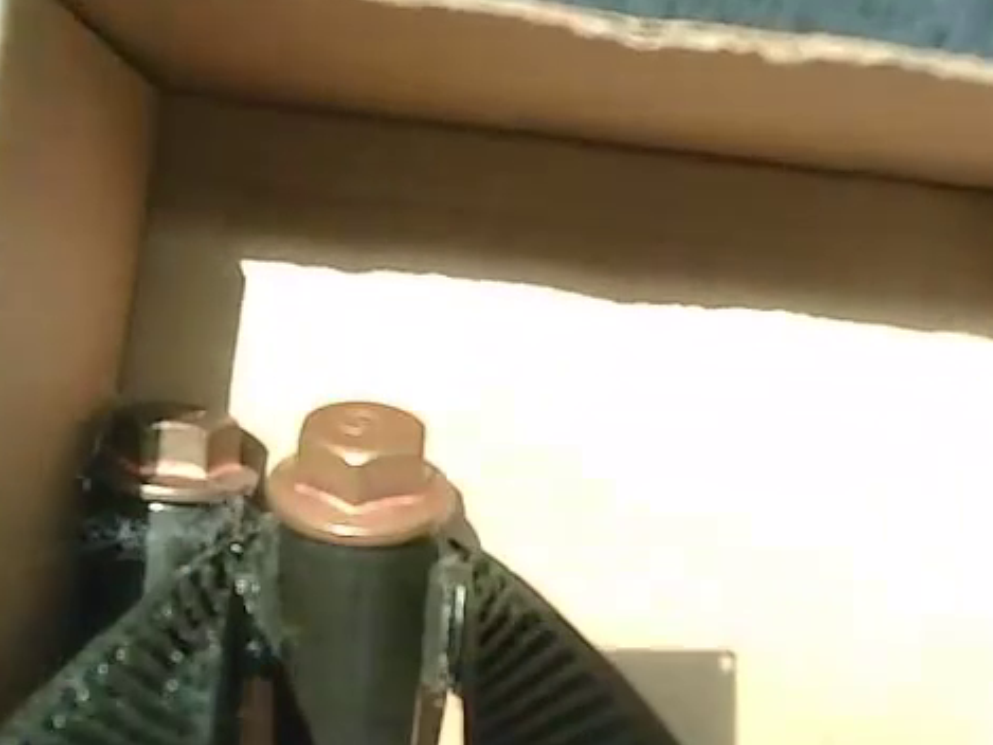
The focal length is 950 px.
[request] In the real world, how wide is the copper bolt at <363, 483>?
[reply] 2.0 cm
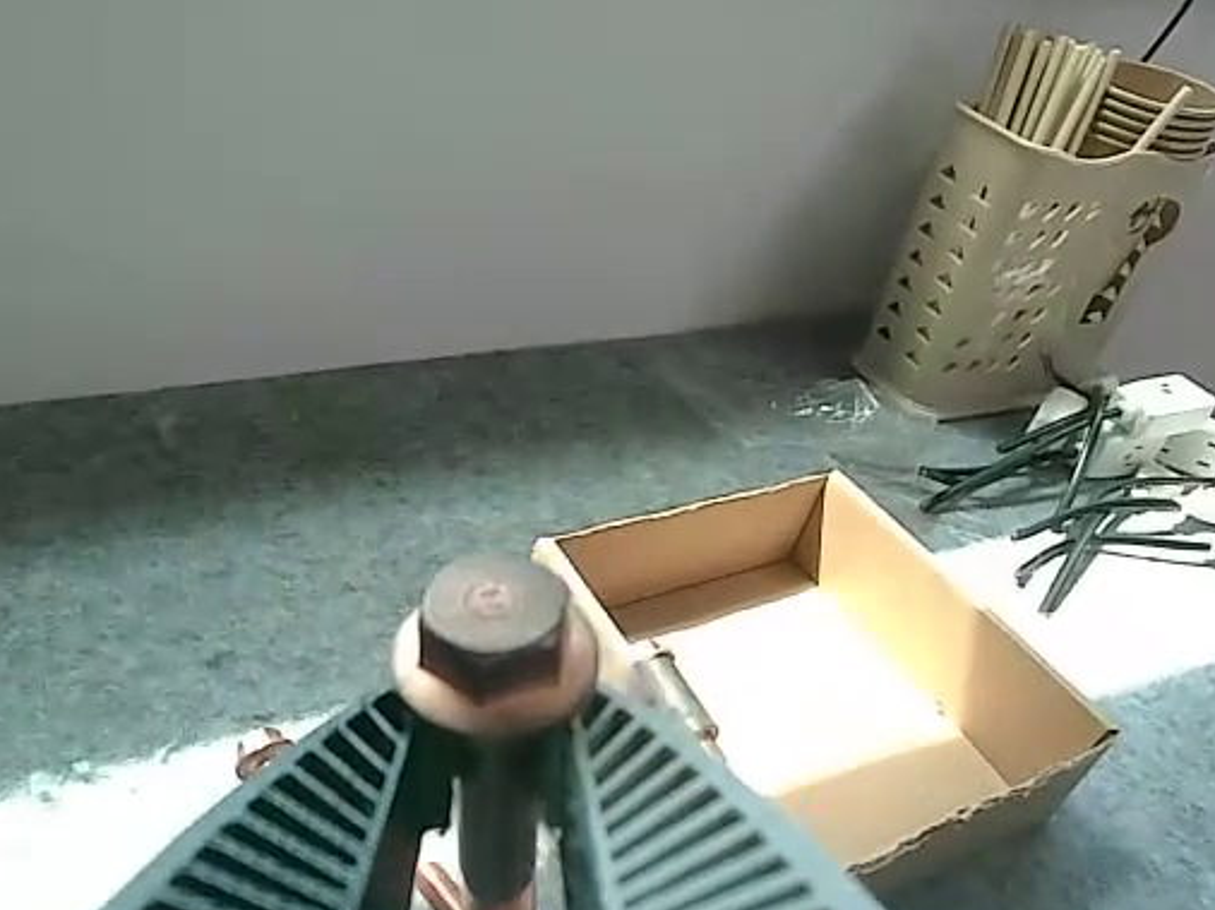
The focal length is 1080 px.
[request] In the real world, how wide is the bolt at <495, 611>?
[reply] 1.5 cm
